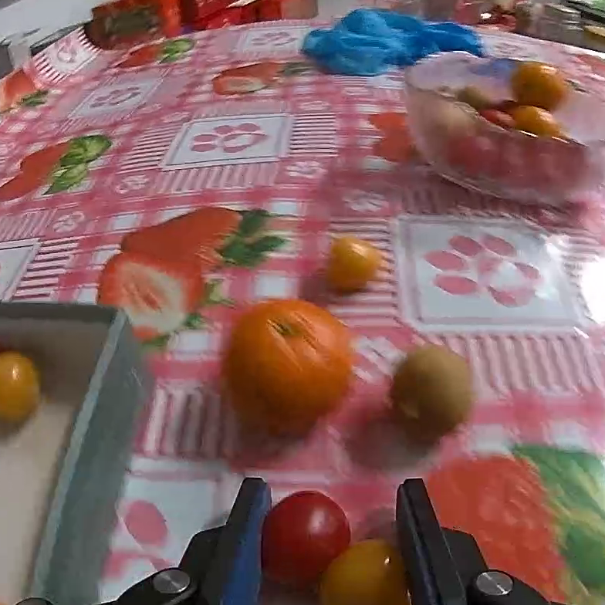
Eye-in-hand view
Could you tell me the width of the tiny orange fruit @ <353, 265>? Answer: Approx. 2.0 cm
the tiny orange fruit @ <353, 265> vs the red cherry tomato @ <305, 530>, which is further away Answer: The tiny orange fruit
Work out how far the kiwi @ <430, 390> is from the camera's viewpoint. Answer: Approx. 13.2 cm
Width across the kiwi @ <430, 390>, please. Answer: Approx. 2.6 cm
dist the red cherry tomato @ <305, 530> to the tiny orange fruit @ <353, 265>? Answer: Approx. 10.2 cm
